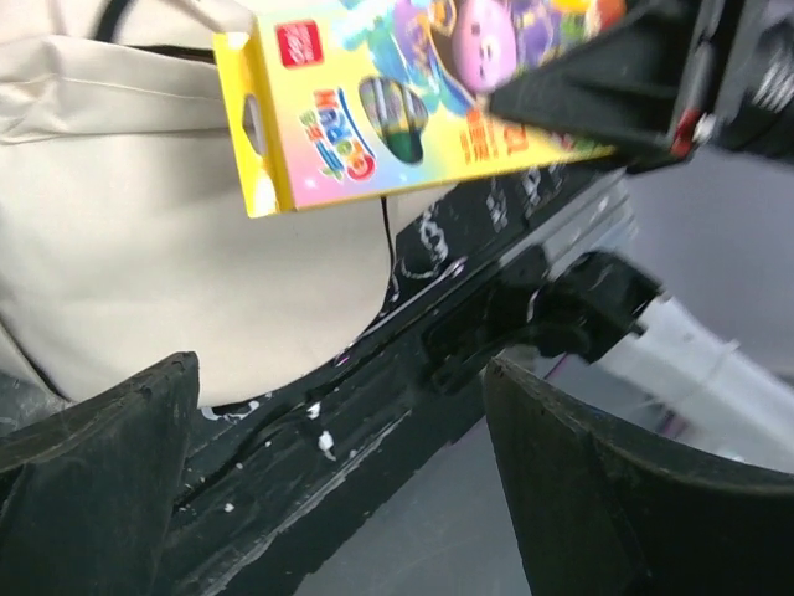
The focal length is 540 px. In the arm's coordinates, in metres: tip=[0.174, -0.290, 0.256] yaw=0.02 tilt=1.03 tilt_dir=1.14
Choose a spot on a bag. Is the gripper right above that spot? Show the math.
Bag: at (56, 127)
Going straight down, the gripper lands at: (149, 336)
Error right in the image ~ -0.049 m
Error up in the image ~ 0.105 m
Image right, in the arm's axes = (cos(yaw), sin(yaw)) = (cos(0.02), sin(0.02)) = (1.000, 0.020)
Image up, in the arm's axes = (-sin(yaw), cos(yaw)) = (-0.020, 1.000)
Move = error right * image right + error up * image up = -0.049 * (1.000, 0.020) + 0.105 * (-0.020, 1.000) = (-0.051, 0.104) m
Target = tip + move = (0.174, -0.290) + (-0.051, 0.104) = (0.123, -0.186) m
Length of the move = sqrt((-0.051)**2 + 0.104**2) = 0.116 m
Lined up (within 0.02 m)? 0.116 >= 0.02, so no
